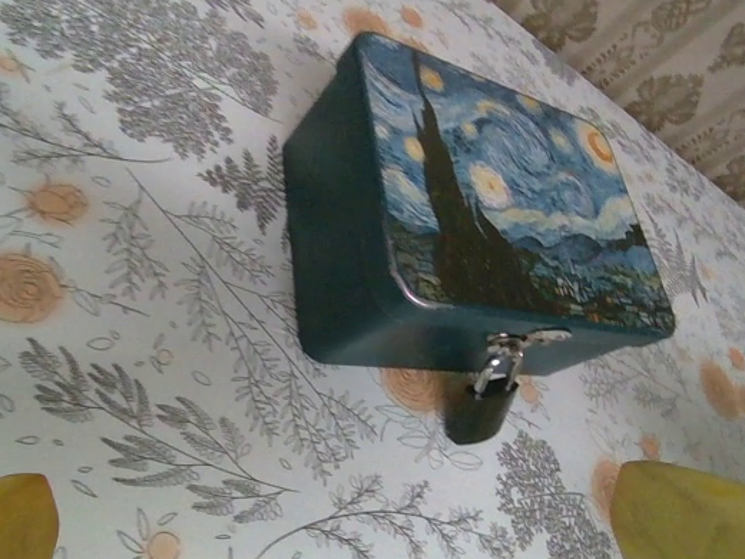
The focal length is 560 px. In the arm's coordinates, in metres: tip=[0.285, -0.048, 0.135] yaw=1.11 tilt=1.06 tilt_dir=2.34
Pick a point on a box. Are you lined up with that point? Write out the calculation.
Box: pixel (474, 207)
Where the gripper would land if lowered vertically: (145, 551)
Gap right in the picture ≈ 0.094 m
Gap up in the picture ≈ 0.125 m
Picture right, in the arm's axes = (cos(yaw), sin(yaw)) = (cos(1.11), sin(1.11)) = (0.445, 0.896)
Picture up, in the arm's axes = (-sin(yaw), cos(yaw)) = (-0.896, 0.445)
Move = gap right × picture right + gap up × picture up = 0.094 × (0.445, 0.896) + 0.125 × (-0.896, 0.445) = (-0.070, 0.140) m
Target = tip + move = (0.285, -0.048) + (-0.070, 0.140) = (0.215, 0.092) m
Length of the move = √((-0.070)² + 0.140²) = 0.157 m
Lined up (within 0.02 m)? 0.157 ≥ 0.02, so no
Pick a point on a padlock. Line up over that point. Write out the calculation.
Padlock: pixel (484, 406)
Where the gripper would land if lowered vertically: (145, 551)
Gap right in the picture ≈ 0.137 m
Gap up in the picture ≈ 0.062 m
Picture right, in the arm's axes = (cos(yaw), sin(yaw)) = (cos(1.11), sin(1.11)) = (0.445, 0.896)
Picture up, in the arm's axes = (-sin(yaw), cos(yaw)) = (-0.896, 0.445)
Move = gap right × picture right + gap up × picture up = 0.137 × (0.445, 0.896) + 0.062 × (-0.896, 0.445) = (0.005, 0.150) m
Target = tip + move = (0.285, -0.048) + (0.005, 0.150) = (0.290, 0.102) m
Length of the move = √(0.005² + 0.150²) = 0.150 m
Already lined up (within 0.02 m)? 0.150 ≥ 0.02, so no
